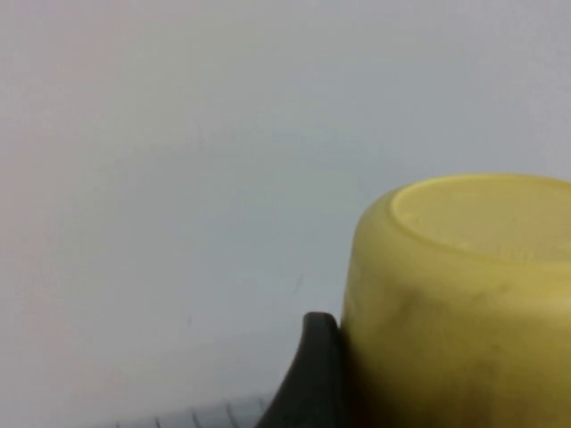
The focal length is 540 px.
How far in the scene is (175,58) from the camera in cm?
47.6

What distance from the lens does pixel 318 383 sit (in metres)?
0.09

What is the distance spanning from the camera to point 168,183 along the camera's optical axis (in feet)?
1.73

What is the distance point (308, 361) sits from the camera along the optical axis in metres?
0.09

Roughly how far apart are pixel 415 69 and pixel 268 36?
14.6cm

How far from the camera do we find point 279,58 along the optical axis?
48.7cm

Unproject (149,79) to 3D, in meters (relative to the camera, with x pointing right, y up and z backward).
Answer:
(-0.122, 0.123, -0.479)

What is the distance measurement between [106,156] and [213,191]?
0.10 meters

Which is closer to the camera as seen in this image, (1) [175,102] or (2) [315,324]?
(2) [315,324]

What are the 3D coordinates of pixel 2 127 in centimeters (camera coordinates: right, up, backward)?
(-24.2, 7.8, -46.4)

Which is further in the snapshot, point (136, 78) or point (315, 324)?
point (136, 78)

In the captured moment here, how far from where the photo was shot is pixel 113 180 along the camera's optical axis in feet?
1.68

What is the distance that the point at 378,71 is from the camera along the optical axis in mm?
513

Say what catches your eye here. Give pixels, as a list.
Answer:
- cup [463, 303]

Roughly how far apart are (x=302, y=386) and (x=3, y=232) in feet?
1.60

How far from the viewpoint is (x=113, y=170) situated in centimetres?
50.8

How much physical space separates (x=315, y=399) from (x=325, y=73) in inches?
17.74

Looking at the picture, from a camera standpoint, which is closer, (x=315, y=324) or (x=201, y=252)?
(x=315, y=324)
